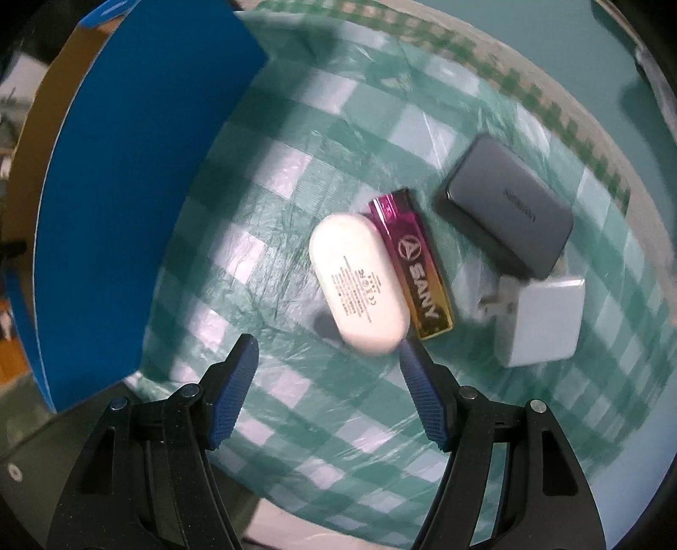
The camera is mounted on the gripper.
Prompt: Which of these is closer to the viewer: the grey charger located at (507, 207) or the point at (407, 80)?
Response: the grey charger located at (507, 207)

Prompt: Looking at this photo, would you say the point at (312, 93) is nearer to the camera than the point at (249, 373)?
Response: nope

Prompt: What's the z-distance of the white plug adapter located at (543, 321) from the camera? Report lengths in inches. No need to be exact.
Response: roughly 4 inches

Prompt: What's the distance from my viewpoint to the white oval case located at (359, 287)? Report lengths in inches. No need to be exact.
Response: roughly 5 inches

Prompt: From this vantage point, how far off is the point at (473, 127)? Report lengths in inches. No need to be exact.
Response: roughly 5 inches

